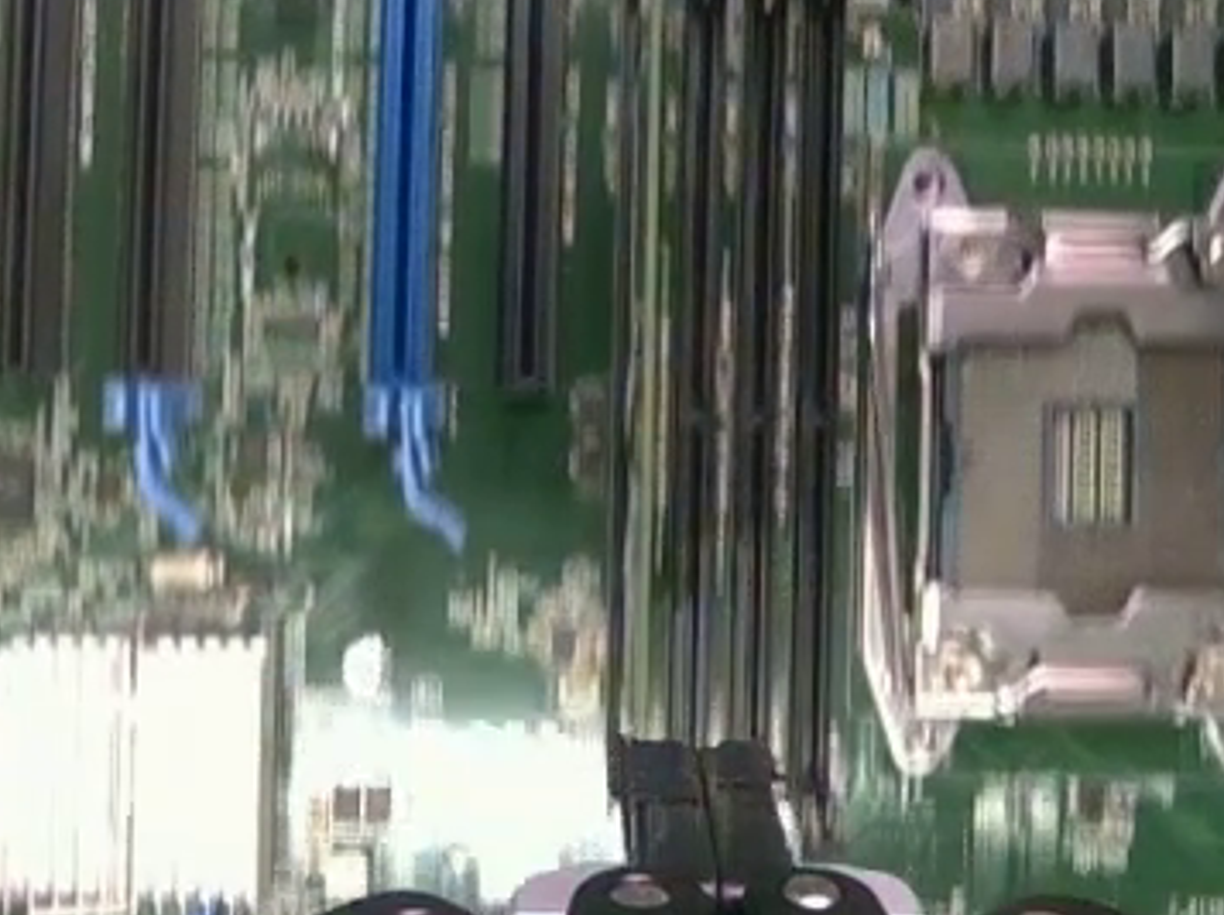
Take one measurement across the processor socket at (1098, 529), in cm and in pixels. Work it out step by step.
Real span ≈ 8.5 cm
Edges: (1098, 214), (1098, 717)
Apparent span = 717 - 214 = 503 px
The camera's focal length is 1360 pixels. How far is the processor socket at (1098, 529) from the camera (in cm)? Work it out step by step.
Distance from the camera = focal length × real span / apparent span = 1360 × 8.5 / 503 = 23.0 cm
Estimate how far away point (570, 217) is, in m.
0.228
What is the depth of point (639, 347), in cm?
22.7
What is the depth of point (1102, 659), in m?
0.225
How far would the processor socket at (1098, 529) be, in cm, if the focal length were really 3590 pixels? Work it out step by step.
Distance from the camera = focal length × real span / apparent span = 3590 × 8.5 / 503 = 60.7 cm
